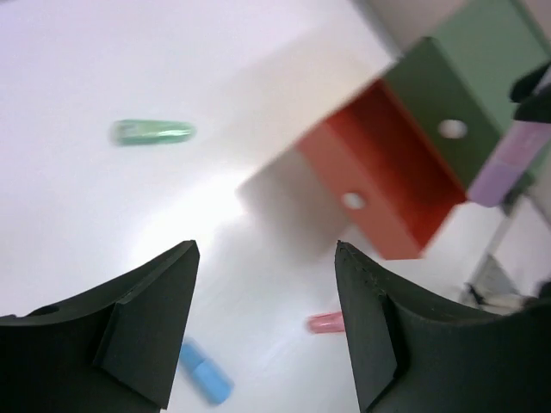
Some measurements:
Input: is the camera less than 0.29 meters away from the red-orange tray @ <379, 172>
[1] Yes [2] No
Output: [2]
Input: Work out how far the mint marker @ <154, 131> is from the camera's viewpoint.
[1] 0.398 meters [2] 0.736 meters
Output: [1]
Input: What's the z-distance of the point at <343, 134> from the camera?
[1] 0.157 meters [2] 0.261 meters [3] 0.434 meters
Output: [3]
Input: Distance to the point at <226, 340> exceeds distance to the point at <10, 270> by how much?
[1] 0.119 meters [2] 0.070 meters
Output: [2]
Input: The purple marker @ <509, 163> — depth?
[1] 0.232 meters [2] 0.140 meters
Output: [1]
Input: The point at <191, 376> vs the point at <392, 304>: is the first one nearer the camera?
[1] Yes [2] No
Output: [2]
Input: I want to know how far the point at <458, 15> is from the camera.
[1] 0.067 meters [2] 0.116 meters [3] 0.203 meters [4] 0.354 meters
Output: [4]
Input: I want to know how far the point at <123, 107> is from the camera.
[1] 0.197 meters [2] 0.399 meters
Output: [2]
